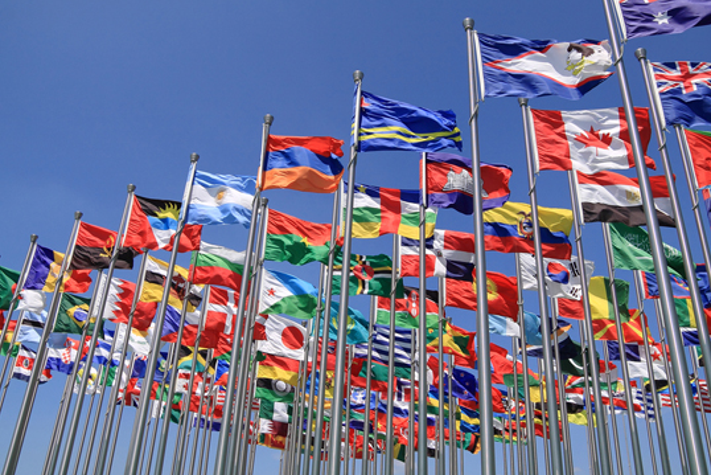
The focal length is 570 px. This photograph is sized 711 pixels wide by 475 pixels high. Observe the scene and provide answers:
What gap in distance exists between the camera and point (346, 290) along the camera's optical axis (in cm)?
1036

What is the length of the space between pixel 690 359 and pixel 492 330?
1305 cm

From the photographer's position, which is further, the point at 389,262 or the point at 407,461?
the point at 407,461

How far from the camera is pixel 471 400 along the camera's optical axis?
31.1 meters

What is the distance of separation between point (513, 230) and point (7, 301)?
20351 mm

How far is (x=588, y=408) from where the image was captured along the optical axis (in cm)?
1927

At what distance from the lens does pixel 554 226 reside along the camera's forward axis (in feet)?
61.8

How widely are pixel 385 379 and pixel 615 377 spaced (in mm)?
11550

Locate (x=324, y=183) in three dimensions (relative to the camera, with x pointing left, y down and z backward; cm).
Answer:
(77, -135, -1432)

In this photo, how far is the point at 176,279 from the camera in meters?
22.8

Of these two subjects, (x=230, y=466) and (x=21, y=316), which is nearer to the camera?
(x=230, y=466)

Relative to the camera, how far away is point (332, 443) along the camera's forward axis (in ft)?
29.5

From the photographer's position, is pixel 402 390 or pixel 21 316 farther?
pixel 402 390

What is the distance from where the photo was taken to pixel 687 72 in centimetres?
1201

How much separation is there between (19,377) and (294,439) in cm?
1393

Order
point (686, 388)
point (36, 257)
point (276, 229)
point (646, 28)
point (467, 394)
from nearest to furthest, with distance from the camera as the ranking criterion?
point (686, 388) < point (646, 28) < point (276, 229) < point (36, 257) < point (467, 394)

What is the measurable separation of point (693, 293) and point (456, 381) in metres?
22.1

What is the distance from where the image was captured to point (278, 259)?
18.3 m

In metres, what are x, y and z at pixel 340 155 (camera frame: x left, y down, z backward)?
(0.40, -2.16, -15.16)

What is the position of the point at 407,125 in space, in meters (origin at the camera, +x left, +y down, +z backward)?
(-1.27, -2.72, -13.87)

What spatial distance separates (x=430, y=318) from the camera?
2513 cm

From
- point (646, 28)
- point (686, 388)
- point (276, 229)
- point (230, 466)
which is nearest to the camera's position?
point (686, 388)

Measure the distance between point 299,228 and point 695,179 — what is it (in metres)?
11.4
